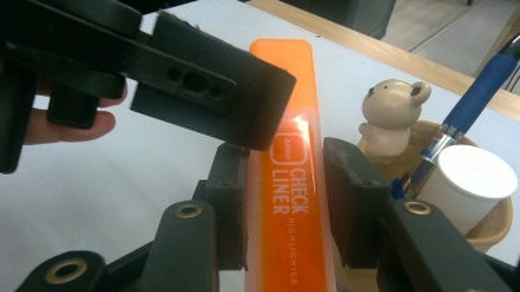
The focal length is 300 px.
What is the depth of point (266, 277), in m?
0.074
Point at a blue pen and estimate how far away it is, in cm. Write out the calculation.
Location: (499, 68)
Edge pixels: (455, 106), (474, 120)
Span in the image = √((474 - 455)² + (120 - 106)²) = 24 px
True span ≈ 1.1 cm
Distance from the camera = focal length · true span / span in the image = 300 · 1.1 / 24 = 13.8 cm
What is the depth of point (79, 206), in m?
0.202
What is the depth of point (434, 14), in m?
2.419
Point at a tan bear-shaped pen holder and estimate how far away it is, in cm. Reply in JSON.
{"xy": [356, 280], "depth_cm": 15.4}
